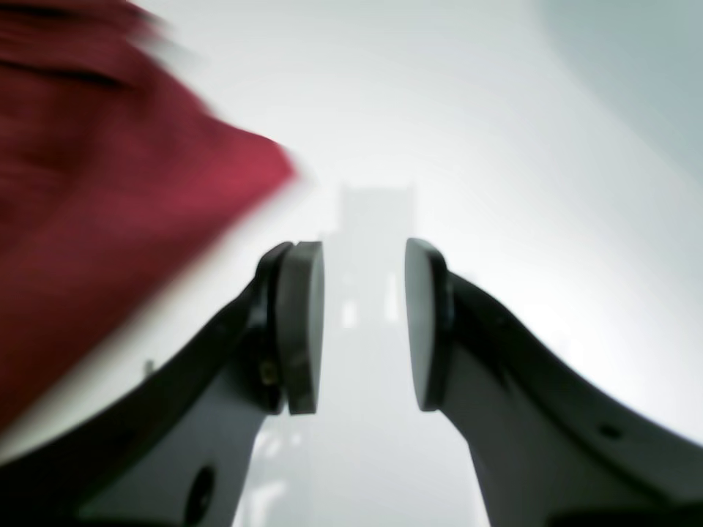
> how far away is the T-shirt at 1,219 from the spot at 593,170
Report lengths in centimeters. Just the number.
26.0
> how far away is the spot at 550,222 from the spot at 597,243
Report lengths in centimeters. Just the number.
2.5
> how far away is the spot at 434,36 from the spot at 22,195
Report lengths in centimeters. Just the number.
19.5
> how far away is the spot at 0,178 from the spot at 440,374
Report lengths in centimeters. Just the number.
18.7
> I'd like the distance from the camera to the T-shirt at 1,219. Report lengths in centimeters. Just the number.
15.9
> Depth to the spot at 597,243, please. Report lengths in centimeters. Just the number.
18.6
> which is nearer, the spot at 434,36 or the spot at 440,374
spot at 440,374
